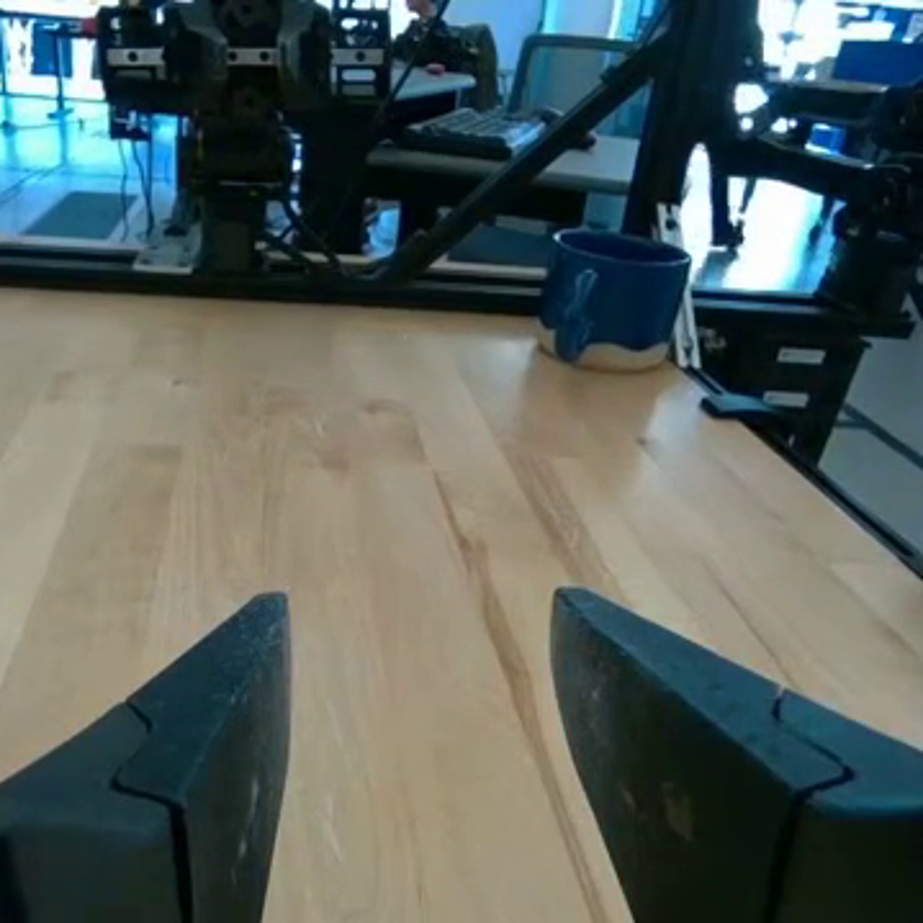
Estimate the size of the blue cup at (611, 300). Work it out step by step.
Real span ≈ 9.9 cm
Edges: (543, 289), (678, 312)
Apparent span = √((678 - 543)² + (312 - 289)²) = 137 px
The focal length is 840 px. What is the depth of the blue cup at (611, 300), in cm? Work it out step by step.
Depth = focal length × real span / apparent span = 840 × 9.9 / 137 = 60.7 cm
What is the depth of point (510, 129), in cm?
132.4
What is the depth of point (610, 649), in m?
0.087
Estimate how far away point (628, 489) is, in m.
0.464
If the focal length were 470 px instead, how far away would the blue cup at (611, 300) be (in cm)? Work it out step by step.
Depth = focal length × real span / apparent span = 470 × 9.9 / 137 = 34.0 cm
